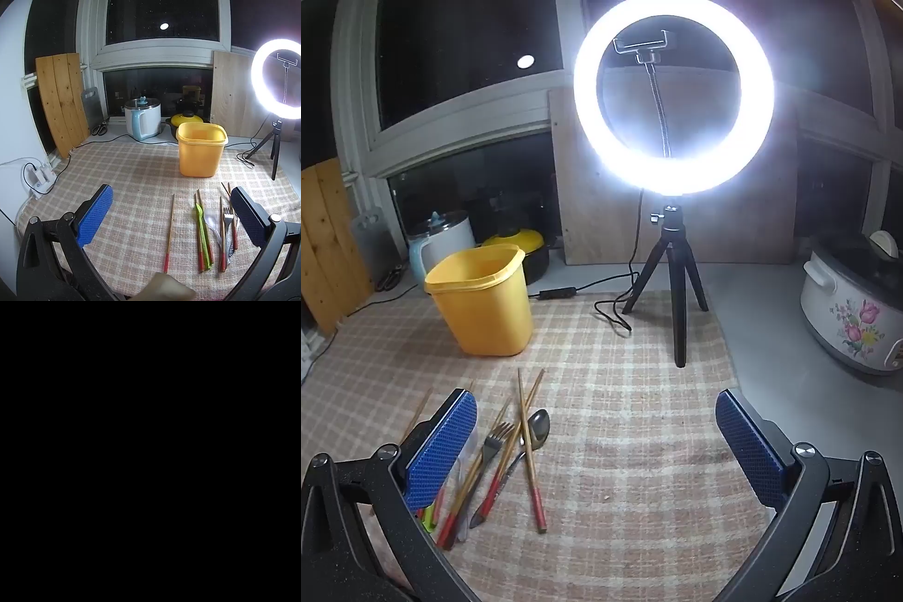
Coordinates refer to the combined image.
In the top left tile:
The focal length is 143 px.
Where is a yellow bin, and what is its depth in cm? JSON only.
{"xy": [201, 149], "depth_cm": 37.2}
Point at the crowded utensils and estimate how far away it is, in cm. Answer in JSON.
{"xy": [216, 231], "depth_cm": 27.9}
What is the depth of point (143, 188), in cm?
39.9
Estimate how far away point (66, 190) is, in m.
0.361
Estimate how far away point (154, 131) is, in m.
0.649
